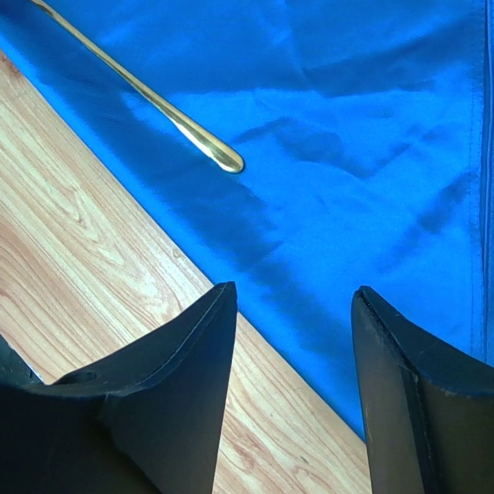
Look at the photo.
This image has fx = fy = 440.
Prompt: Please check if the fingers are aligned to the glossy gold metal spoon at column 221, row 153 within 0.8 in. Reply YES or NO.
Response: NO

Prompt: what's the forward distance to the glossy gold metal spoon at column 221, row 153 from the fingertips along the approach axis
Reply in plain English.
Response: Projected onto the approach axis, the distance from the fingertips to the glossy gold metal spoon at column 221, row 153 comes to 10.8 cm.

